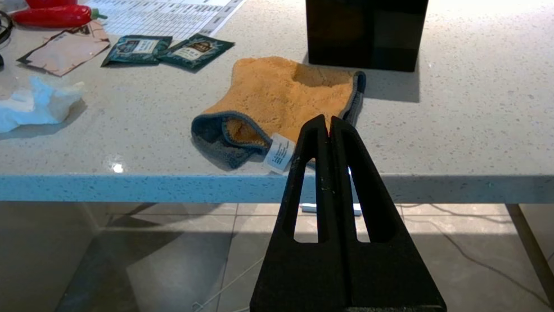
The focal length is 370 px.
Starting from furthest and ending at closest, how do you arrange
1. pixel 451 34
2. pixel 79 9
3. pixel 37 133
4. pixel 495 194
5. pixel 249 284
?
pixel 249 284 → pixel 79 9 → pixel 451 34 → pixel 37 133 → pixel 495 194

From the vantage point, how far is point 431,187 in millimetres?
325

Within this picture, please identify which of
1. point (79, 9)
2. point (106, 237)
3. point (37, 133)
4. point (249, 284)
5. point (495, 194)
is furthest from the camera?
point (106, 237)

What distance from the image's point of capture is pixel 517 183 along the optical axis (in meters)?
0.32

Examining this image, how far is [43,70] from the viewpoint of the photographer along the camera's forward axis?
0.49 metres

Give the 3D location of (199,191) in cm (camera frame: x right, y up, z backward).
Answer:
(-7.2, -3.3, -34.4)

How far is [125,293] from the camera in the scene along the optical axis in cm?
129.1

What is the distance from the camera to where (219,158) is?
1.116 ft

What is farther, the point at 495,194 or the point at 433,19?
the point at 433,19

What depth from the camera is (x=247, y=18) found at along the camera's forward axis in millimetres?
585

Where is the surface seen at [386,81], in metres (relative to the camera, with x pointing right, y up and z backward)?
(0.132, 0.090, -0.428)

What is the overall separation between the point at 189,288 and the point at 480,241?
3.364ft

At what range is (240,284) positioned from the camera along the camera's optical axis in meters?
1.26

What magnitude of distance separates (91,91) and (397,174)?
36.9 centimetres

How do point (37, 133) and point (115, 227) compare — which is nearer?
point (37, 133)

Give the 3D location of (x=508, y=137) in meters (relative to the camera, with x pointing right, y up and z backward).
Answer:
(0.229, 0.018, -0.342)

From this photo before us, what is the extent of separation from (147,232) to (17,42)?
101.9cm

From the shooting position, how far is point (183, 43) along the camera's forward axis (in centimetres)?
52.5

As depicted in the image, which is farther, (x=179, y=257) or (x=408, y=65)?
(x=179, y=257)

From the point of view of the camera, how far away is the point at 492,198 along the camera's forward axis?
13.01 inches

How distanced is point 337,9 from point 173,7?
1.162 ft

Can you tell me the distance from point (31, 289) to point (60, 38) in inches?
38.87

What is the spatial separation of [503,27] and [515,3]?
4.01 inches
